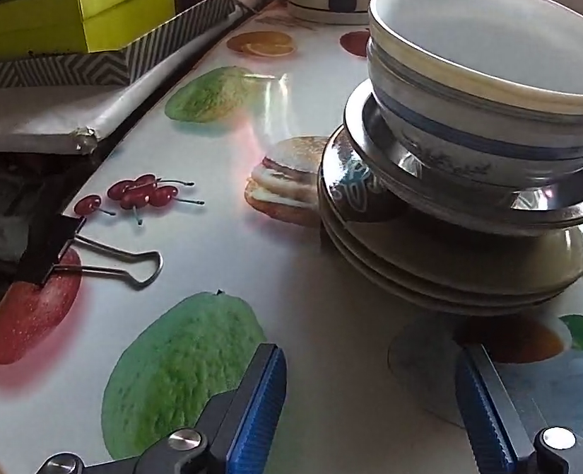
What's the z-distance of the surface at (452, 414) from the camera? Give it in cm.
Approximately 14.9 cm.

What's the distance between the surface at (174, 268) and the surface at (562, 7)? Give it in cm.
Approximately 23.2 cm.

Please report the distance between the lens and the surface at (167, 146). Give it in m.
Approximately 0.288 m.

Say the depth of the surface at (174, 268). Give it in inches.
Approximately 8.4 in.

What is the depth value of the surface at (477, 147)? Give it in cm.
Approximately 13.1 cm.

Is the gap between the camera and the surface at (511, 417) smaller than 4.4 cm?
No.

